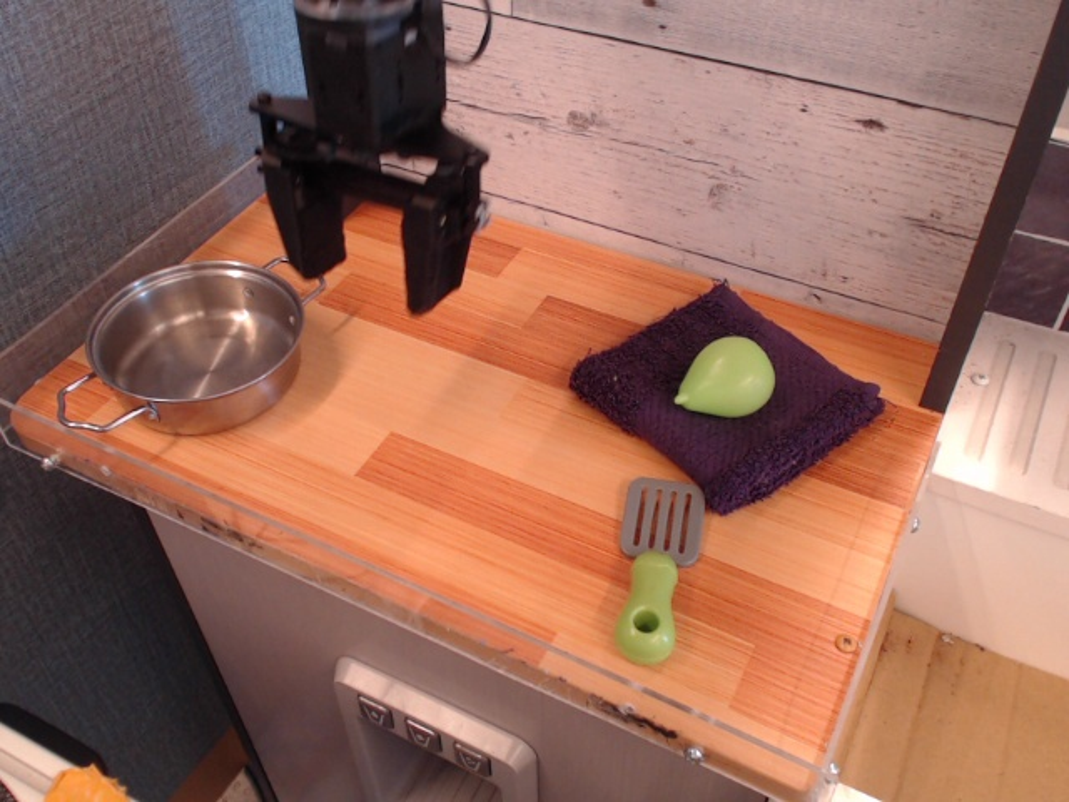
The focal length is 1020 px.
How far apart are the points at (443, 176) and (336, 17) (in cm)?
6.3
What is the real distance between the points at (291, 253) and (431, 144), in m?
0.083
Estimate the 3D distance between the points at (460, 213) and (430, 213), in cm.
1.2
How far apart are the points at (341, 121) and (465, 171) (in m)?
0.048
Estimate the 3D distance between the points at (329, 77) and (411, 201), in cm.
5.0
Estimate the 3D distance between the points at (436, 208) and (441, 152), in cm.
1.9
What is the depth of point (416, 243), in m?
0.365
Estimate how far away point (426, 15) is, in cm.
35.8
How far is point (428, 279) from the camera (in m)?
0.373
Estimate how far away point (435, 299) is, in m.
0.380
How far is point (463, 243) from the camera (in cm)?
38.6
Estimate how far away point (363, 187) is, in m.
0.377
